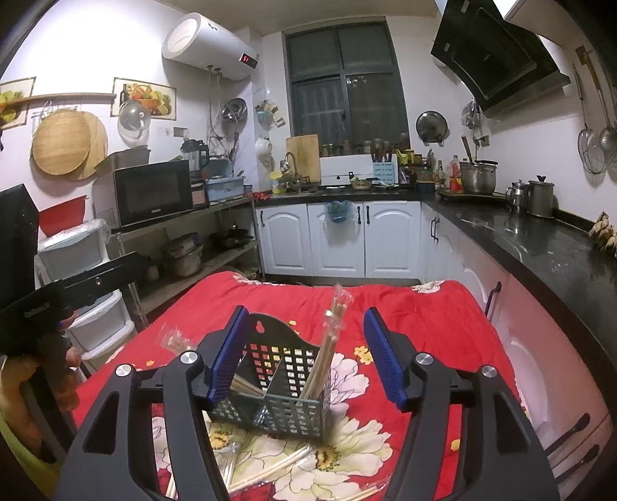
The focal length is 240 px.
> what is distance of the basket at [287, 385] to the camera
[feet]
0.9 feet
